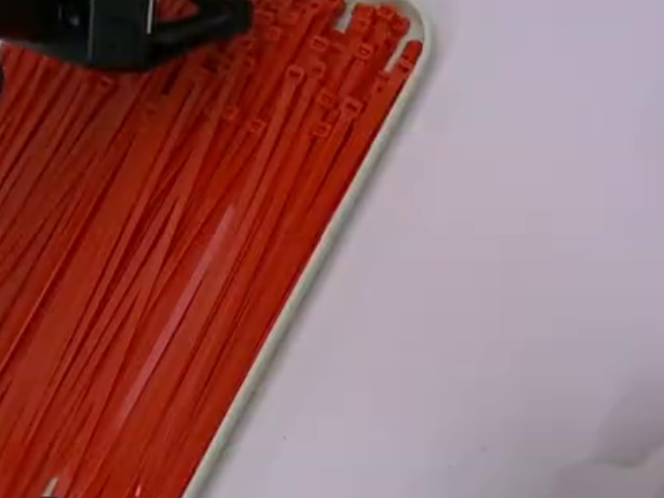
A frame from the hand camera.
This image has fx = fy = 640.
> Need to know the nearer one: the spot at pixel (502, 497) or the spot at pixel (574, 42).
the spot at pixel (502, 497)
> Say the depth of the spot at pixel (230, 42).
0.356 meters
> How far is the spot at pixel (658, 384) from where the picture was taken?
0.246 meters
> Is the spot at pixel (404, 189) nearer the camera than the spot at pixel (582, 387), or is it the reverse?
the spot at pixel (582, 387)
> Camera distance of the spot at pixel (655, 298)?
0.258 meters
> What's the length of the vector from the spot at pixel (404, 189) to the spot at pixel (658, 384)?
0.143 meters
